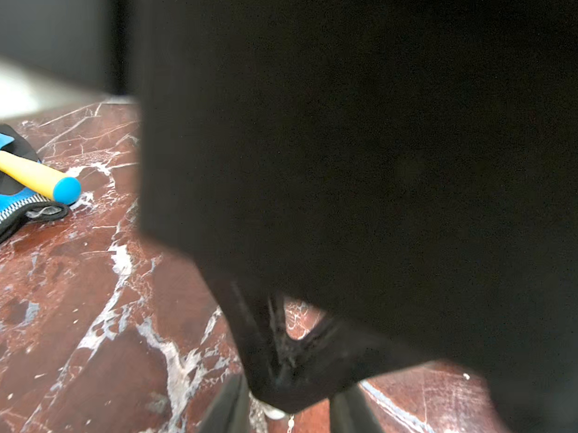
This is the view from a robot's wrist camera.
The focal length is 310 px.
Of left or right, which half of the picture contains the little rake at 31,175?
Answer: Left.
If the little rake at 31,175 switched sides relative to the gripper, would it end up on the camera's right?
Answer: Yes.
